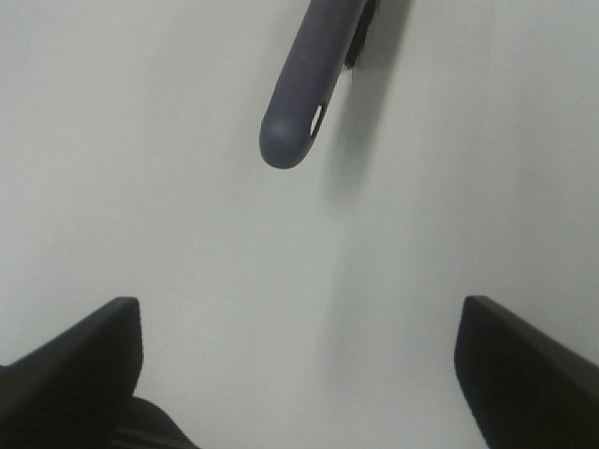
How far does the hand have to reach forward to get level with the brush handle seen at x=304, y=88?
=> 140 millimetres.
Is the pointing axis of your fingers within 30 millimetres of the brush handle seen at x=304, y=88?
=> No.
